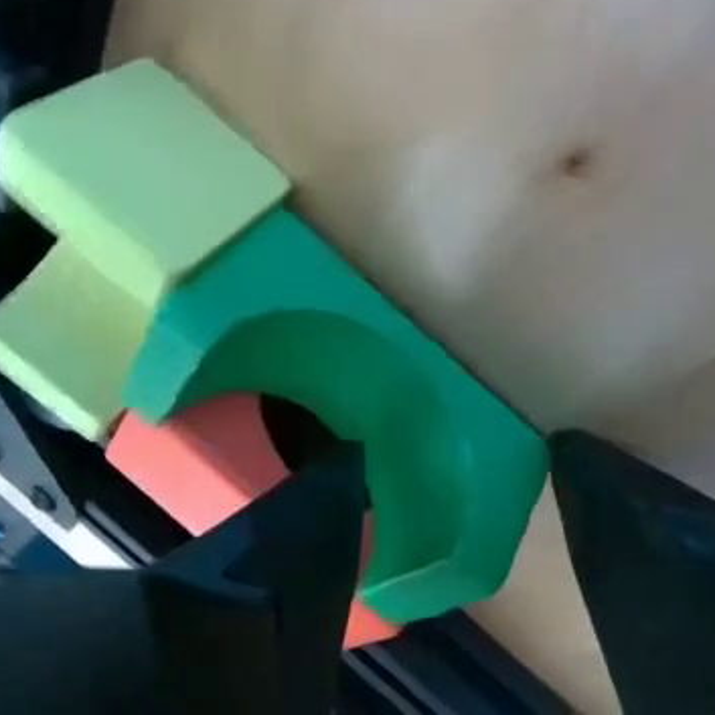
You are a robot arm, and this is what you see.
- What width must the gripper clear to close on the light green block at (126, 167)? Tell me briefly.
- Approximately 0.030m.
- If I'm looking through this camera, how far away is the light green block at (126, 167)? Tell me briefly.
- 0.089m.
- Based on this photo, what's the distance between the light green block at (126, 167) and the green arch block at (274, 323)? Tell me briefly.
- Just about 0.029m.
